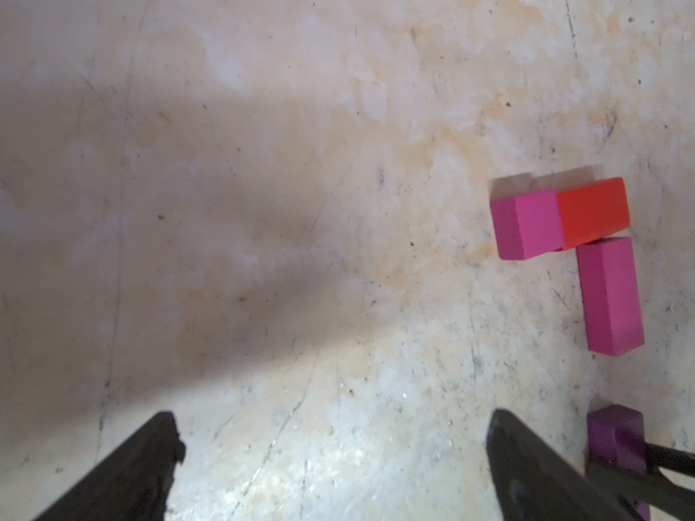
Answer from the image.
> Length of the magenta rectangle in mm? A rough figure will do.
Measured along its longest side, the magenta rectangle is about 63 mm.
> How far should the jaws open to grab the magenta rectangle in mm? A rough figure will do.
To grasp the magenta rectangle, the gripper must open about 32 mm.
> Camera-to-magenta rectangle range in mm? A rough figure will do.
In this image, the depth of the magenta rectangle is roughly 194 mm.
